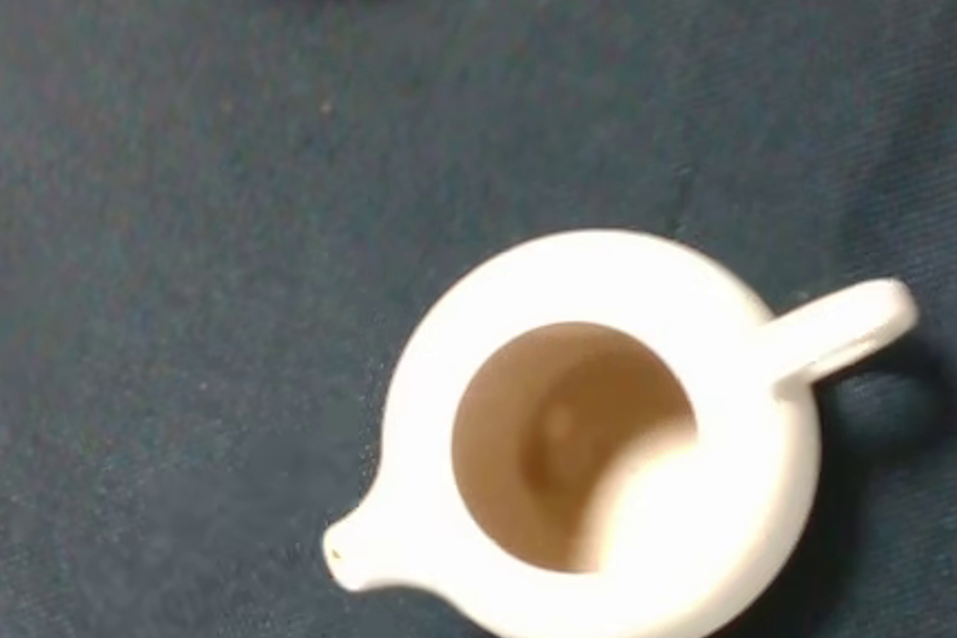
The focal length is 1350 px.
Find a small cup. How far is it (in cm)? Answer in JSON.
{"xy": [601, 468], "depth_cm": 30.4}
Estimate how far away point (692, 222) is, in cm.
30.1
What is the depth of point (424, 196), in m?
0.31
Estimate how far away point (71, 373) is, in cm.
32.3
